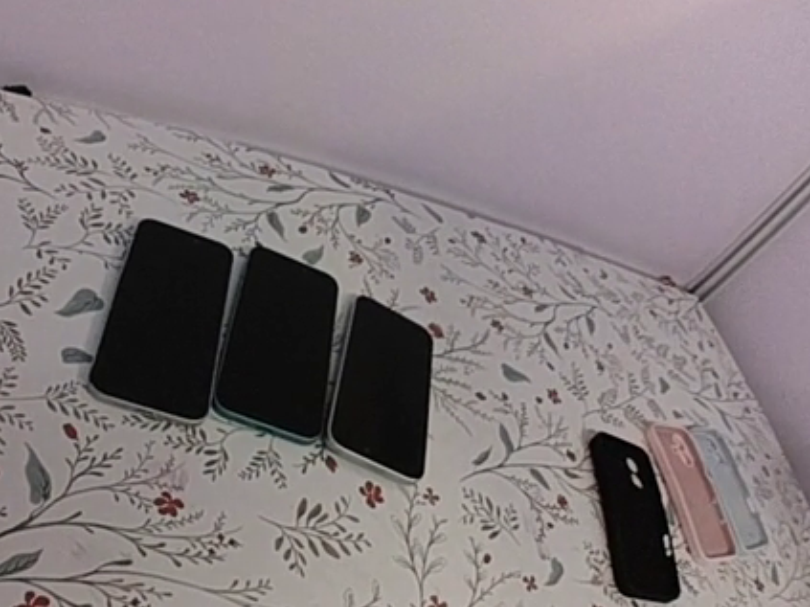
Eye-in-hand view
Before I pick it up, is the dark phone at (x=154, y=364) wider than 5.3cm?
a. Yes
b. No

a

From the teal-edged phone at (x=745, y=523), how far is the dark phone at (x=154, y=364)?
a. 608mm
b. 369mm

a

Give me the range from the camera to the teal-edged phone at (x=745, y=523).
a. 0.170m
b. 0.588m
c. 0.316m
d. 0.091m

b

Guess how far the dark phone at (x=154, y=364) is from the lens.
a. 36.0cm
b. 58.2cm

a

